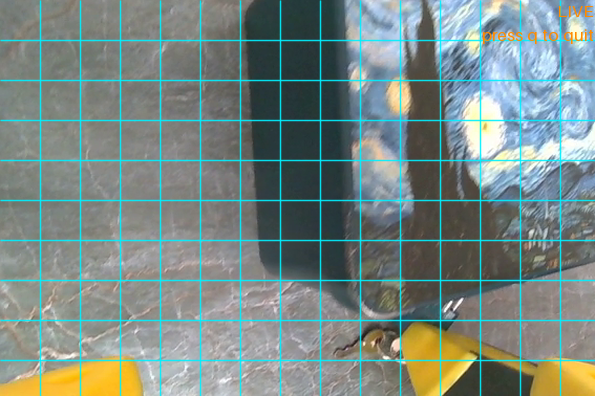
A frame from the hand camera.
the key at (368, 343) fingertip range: 13 centimetres
